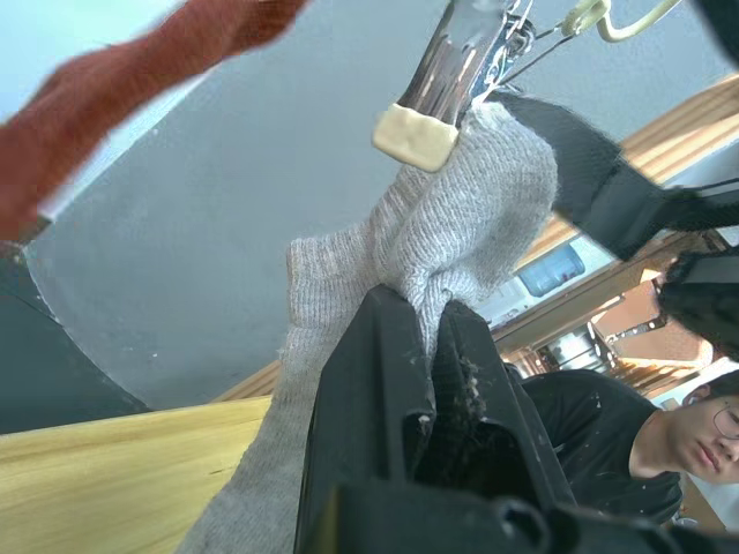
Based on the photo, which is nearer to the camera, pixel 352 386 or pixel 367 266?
pixel 352 386

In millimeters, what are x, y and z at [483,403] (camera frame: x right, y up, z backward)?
(16, -18, -65)

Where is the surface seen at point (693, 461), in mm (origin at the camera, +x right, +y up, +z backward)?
(620, -350, -852)

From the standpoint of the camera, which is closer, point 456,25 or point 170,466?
point 456,25

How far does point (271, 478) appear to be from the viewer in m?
0.096

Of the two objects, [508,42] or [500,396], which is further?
[508,42]

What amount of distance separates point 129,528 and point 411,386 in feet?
0.955

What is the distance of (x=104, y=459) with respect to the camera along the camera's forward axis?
287 millimetres

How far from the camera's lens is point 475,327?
0.262 ft

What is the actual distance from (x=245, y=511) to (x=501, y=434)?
6.0 centimetres

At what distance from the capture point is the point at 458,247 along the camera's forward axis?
0.087 m

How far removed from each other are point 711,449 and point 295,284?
1.012 metres

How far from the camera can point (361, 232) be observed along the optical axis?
0.110 metres

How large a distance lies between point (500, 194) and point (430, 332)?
1.18 inches

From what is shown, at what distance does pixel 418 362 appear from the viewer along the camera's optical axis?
68mm

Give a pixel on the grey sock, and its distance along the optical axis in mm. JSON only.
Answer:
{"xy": [427, 247], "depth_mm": 85}

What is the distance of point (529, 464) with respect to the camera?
0.193 ft

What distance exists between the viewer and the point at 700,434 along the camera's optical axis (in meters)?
0.845
